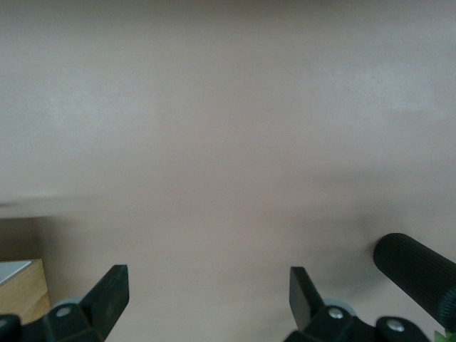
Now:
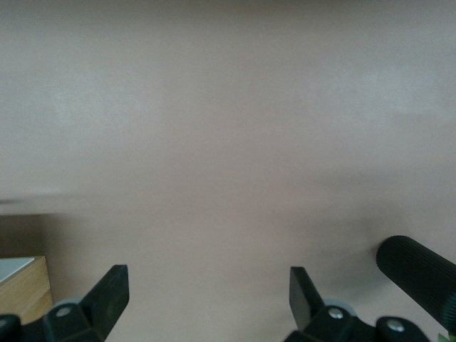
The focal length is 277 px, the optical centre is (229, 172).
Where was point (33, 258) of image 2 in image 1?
[29, 262]
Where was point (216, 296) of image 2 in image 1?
[214, 296]
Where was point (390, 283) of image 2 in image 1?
[387, 280]
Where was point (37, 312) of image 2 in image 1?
[35, 314]
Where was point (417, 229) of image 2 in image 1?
[413, 226]
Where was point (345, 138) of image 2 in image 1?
[341, 136]
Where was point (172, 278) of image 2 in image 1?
[170, 279]
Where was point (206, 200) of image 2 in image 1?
[203, 201]
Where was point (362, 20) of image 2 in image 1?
[355, 18]
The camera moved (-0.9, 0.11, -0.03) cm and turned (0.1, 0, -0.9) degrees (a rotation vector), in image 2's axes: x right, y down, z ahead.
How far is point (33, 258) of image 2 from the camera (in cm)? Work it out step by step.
Match in image 1: (29, 262)
Lens distortion: small
Corrected for the turn = (29, 262) rotated by (-0.1, 0, 0.9) degrees = (27, 259)
Shift in x = 27 - 33 = -6 px, too small to triangulate
Depth by eye ≈ 55.4 cm
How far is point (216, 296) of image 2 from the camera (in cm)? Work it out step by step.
Match in image 1: (214, 296)
Lens distortion: small
Corrected for the turn = (214, 296) rotated by (-0.1, 0, 0.9) degrees = (212, 296)
Shift in x = 212 - 216 = -4 px, too small to triangulate
Depth by eye ≈ 60.0 cm
